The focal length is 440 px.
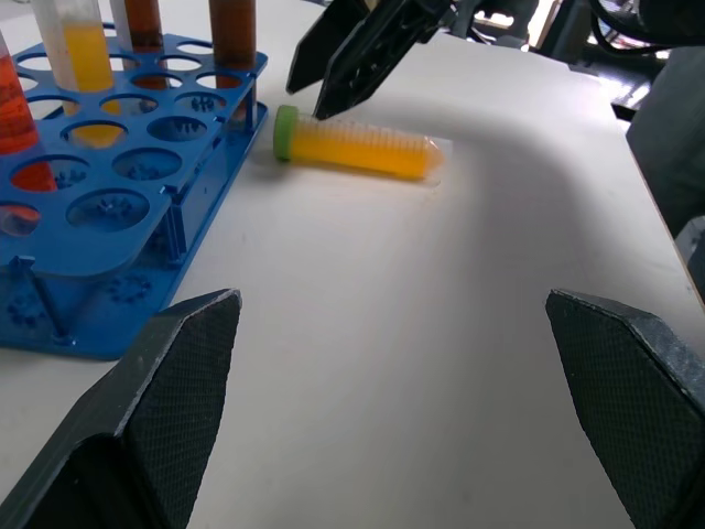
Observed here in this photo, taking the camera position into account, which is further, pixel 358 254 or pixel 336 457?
pixel 358 254

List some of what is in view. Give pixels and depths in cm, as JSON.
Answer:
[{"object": "racked tubes", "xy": [76, 43], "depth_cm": 21.7}]

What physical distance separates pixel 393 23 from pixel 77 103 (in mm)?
170

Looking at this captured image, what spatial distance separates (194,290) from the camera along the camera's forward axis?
19.8 cm

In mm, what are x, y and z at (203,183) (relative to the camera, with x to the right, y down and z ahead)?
(-73, -40, 215)

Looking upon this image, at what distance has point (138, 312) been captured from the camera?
0.586 feet

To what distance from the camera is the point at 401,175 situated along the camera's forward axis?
0.300 m

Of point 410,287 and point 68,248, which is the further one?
point 410,287

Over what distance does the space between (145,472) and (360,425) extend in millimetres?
108

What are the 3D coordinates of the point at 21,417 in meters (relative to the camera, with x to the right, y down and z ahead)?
(-0.110, 0.051, 0.145)

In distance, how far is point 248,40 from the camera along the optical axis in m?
0.281

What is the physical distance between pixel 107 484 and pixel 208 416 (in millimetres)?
25

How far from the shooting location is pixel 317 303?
0.202 meters

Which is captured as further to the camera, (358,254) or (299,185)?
(299,185)

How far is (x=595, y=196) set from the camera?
323mm

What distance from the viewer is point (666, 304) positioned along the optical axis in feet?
0.790

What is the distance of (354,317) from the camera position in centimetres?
19.8

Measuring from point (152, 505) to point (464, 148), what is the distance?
1.101 feet
